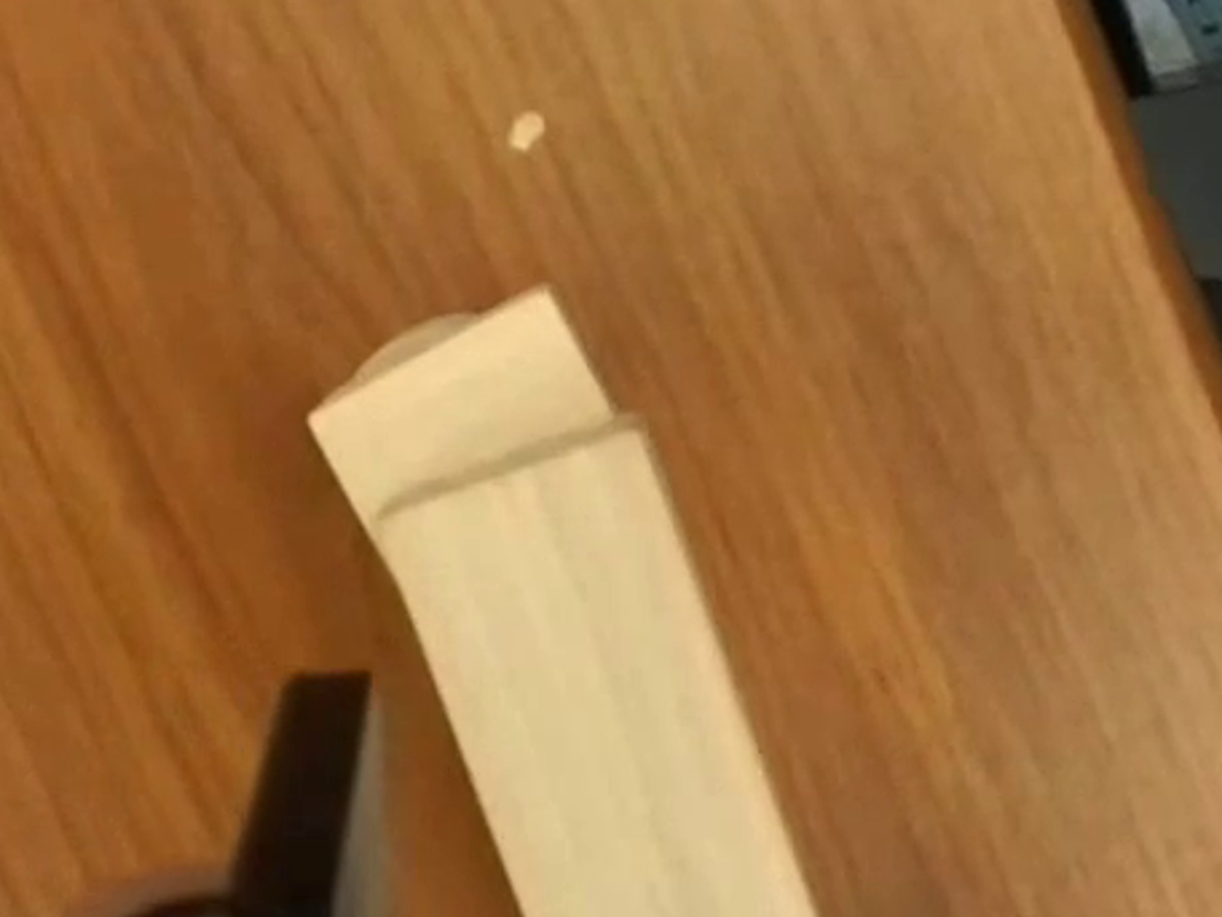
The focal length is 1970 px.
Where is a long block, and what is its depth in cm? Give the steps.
Pixel: (639, 811)
Endpoints: (511, 882), (769, 784)
Size in the image = √((769 − 511)² + (882 − 784)²) = 276 px
Physical size ≈ 2.9 cm
Depth = focal length × physical size ÷ size in the image = 1970 × 2.9 ÷ 276 = 20.7 cm
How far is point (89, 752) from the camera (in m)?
0.283
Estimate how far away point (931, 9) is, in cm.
26.9
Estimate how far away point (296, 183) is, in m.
0.271
